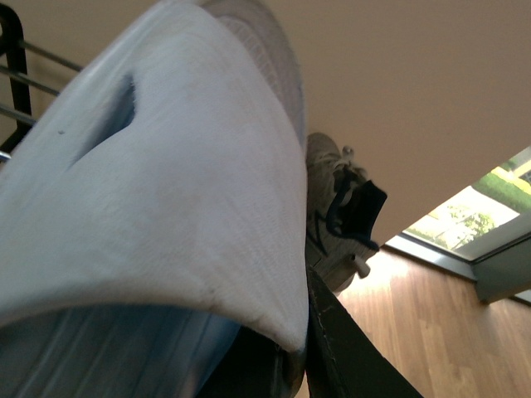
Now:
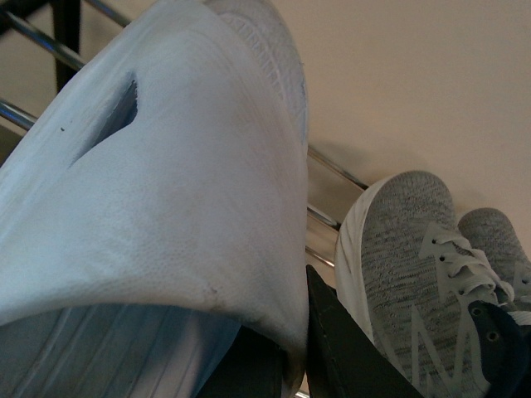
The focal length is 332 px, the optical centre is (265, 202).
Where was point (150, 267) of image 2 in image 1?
moved
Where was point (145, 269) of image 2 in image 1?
moved
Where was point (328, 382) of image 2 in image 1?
on the gripper
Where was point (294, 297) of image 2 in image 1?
on the gripper
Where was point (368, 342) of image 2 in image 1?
on the gripper
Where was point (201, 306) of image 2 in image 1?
on the gripper
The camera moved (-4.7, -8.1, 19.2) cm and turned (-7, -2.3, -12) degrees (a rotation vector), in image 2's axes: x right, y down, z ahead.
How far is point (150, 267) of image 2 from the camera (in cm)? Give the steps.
Match in image 1: it moved, so can't triangulate
Estimated depth ~ 5.4 cm
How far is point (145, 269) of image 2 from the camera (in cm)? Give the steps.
Match in image 1: it moved, so can't triangulate
Estimated depth ~ 5.4 cm
